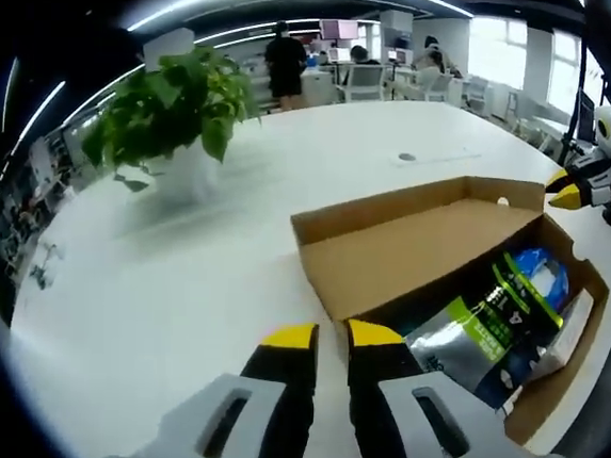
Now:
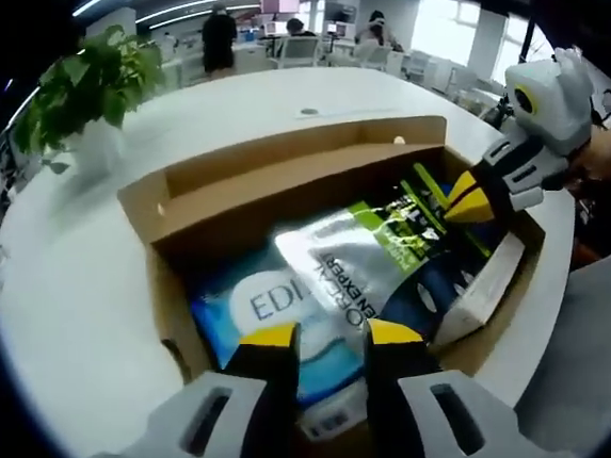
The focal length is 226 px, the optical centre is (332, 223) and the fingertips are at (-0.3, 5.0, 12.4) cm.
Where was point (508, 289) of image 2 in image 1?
[580, 339]
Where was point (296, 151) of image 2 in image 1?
[416, 207]
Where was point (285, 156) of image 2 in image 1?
[405, 212]
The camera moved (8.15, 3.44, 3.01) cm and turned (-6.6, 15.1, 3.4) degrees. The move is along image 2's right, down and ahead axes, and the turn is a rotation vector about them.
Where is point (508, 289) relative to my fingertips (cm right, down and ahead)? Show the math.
In image 1: (580, 339)
Lens distortion: too large to triangulate
Depth ~ 14.1 cm
Right of the camera ~ 14.7 cm
Down from the camera ~ 5.6 cm
Offset = (right, down, depth) - fingertips = (14.7, 5.6, 14.1) - (-0.3, 5.0, 12.4) = (15.0, 0.6, 1.7) cm
Between the fingers? no
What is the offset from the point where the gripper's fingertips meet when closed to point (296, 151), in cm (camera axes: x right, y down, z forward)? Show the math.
In image 1: (416, 207)
Lens distortion: too large to triangulate
Depth ~ 29.6 cm
Right of the camera ~ -4.9 cm
Down from the camera ~ -9.8 cm
Offset = (right, down, depth) - fingertips = (-4.9, -9.8, 29.6) - (-0.3, 5.0, 12.4) = (-4.6, -14.8, 17.2) cm
Between the fingers? no
